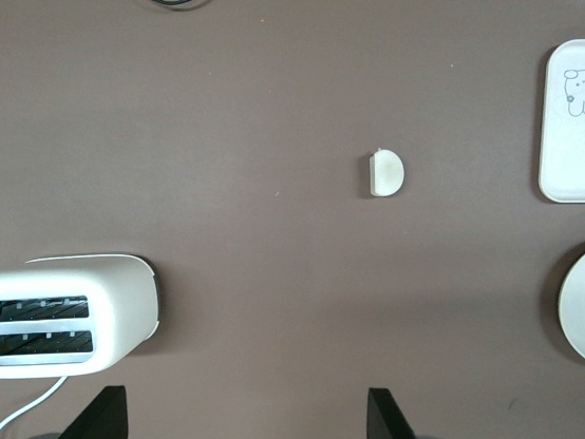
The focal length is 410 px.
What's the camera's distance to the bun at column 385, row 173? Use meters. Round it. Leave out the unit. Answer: 0.56
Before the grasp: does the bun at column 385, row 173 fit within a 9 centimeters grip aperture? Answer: yep
